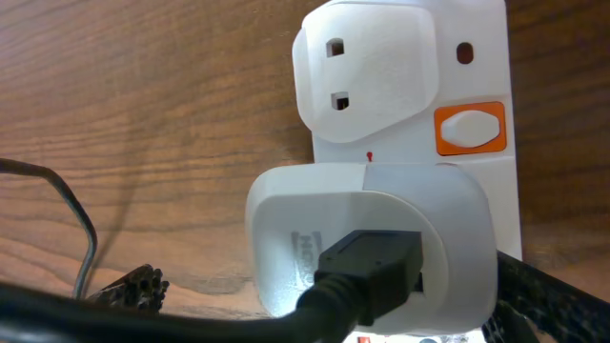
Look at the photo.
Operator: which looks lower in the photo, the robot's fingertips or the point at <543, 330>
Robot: In the photo, the point at <543, 330> appears lower than the robot's fingertips.
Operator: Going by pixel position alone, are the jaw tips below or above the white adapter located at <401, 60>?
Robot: In the picture, the jaw tips are below the white adapter located at <401, 60>.
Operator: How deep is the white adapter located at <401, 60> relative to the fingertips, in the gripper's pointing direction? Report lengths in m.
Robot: Close to 0.032 metres.
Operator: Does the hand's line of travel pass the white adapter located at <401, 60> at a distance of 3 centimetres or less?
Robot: No.
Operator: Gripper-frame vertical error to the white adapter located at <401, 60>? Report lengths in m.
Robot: Move 0.062 metres up.
